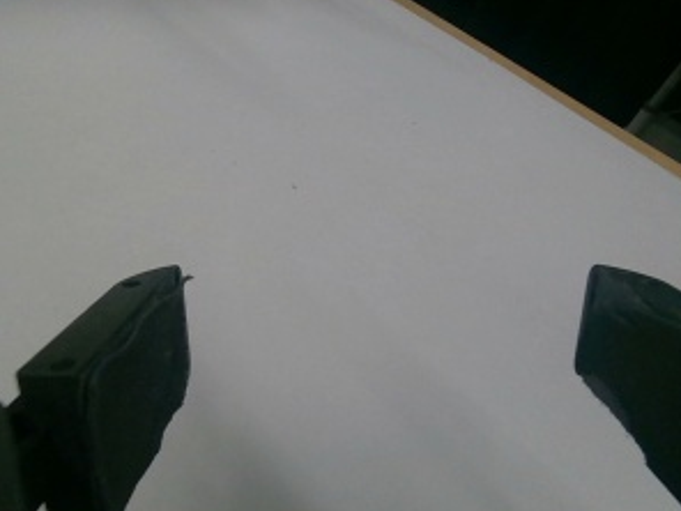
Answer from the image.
1. How far back from the lens is pixel (311, 146)?
A: 12.0 centimeters
B: 25.4 centimeters
B
2. Pixel (118, 33) is how far from the camera?
A: 61.5 centimeters
B: 41.2 centimeters
C: 27.6 centimeters
C
3. Can you tell how far pixel (567, 339) is from the camera?
A: 21.0 centimeters
B: 3.4 centimeters
C: 11.5 centimeters
D: 6.3 centimeters
A
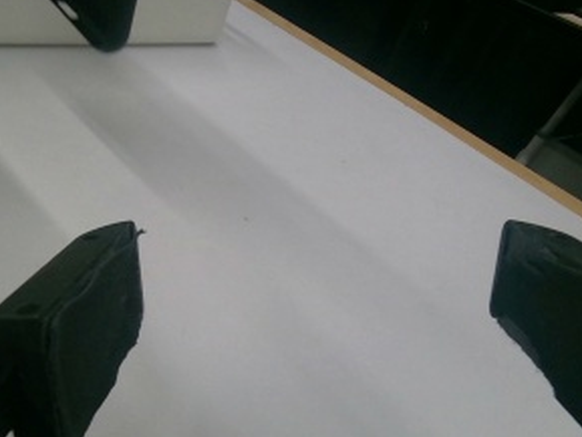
4. How far back from the lens is pixel (37, 307)?
A: 11.3 centimeters
B: 6.2 centimeters
B
5. Pixel (210, 228) is how far from the camera?
A: 23.0 centimeters
B: 12.5 centimeters
A
6. Can you tell how far pixel (139, 146) is from the camera?
A: 26.3 centimeters
B: 7.2 centimeters
C: 13.7 centimeters
A
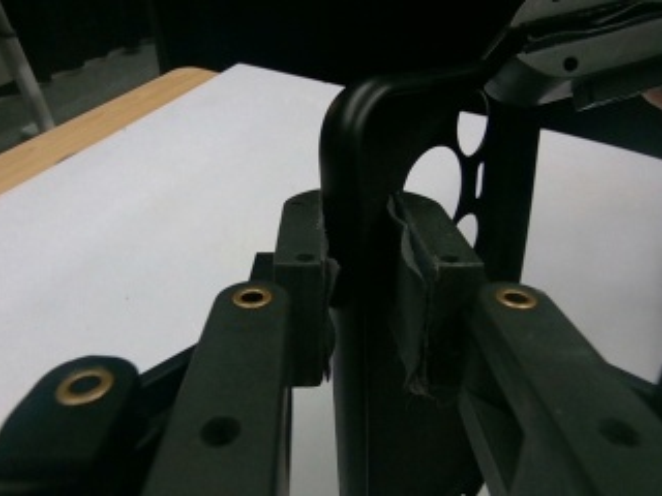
7. How far back from the lens is pixel (607, 304)?
A: 62.4 centimeters
B: 29.4 centimeters
B
8. Pixel (516, 230) is how far from the camera?
A: 14.6 centimeters
B: 6.8 centimeters
A
9. Can you tell how far pixel (632, 81) is from the camera?
A: 18.0 centimeters
B: 3.7 centimeters
C: 6.3 centimeters
D: 10.6 centimeters
D
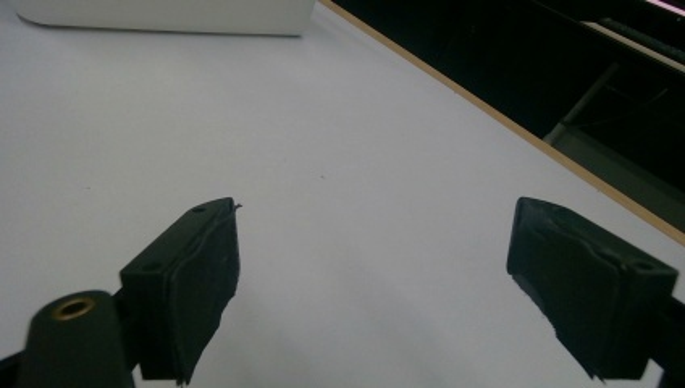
10. How far back from the lens is pixel (369, 16)?
A: 153.5 centimeters
B: 336.6 centimeters
A
11. Pixel (278, 99) is how far from the camera?
A: 29.7 centimeters
B: 42.4 centimeters
A
12. Can you tell how far pixel (275, 243) is from the camera?
A: 10.2 centimeters
B: 19.0 centimeters
B
